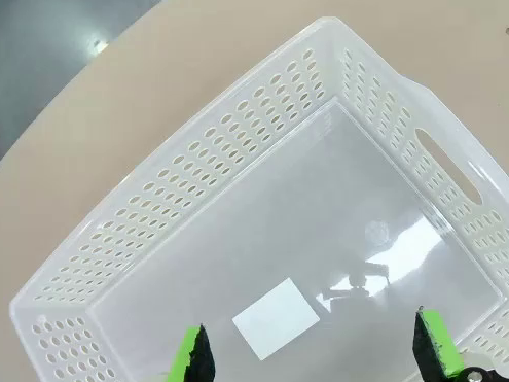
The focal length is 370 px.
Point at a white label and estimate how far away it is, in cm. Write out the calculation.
Position in the image: (274, 317)
Edge pixels: (260, 299), (291, 341)
Size in the image = √((291 − 260)² + (341 − 299)²) = 52 px
True size ≈ 3.5 cm
Distance from the camera = focal length × true size ÷ size in the image = 370 × 3.5 ÷ 52 = 24.9 cm
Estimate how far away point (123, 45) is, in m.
0.290
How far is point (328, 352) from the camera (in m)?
0.234
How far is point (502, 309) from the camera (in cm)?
21.9
